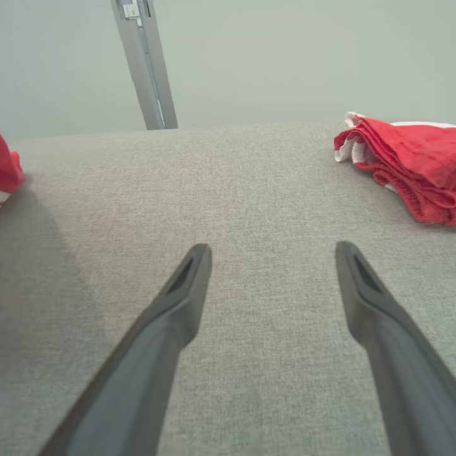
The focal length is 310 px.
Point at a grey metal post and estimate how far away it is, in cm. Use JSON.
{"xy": [145, 63], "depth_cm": 62.1}
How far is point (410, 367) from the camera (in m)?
0.066
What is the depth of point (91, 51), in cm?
59.5
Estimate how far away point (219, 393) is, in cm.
15.2
